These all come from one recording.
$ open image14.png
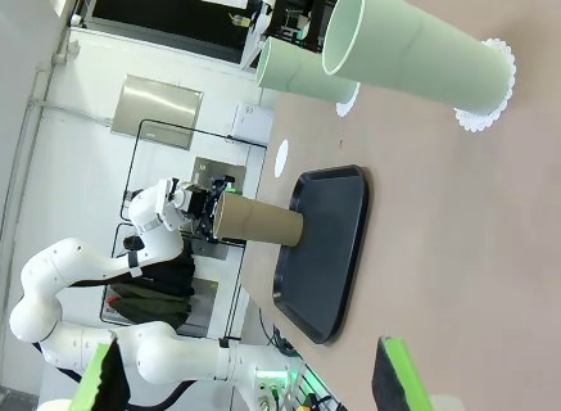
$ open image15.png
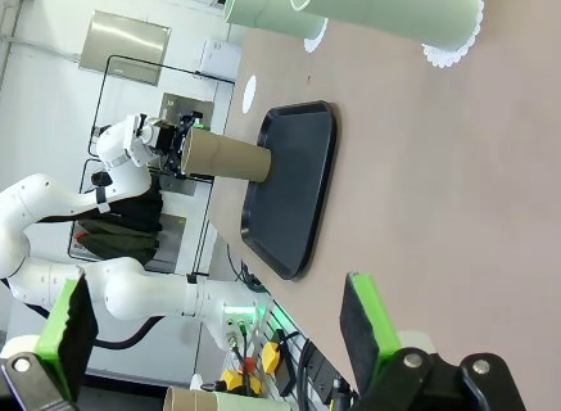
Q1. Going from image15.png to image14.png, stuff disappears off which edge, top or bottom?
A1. Bottom

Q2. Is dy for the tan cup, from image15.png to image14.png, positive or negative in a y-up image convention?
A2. Negative

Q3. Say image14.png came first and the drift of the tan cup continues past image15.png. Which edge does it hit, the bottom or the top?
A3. The top

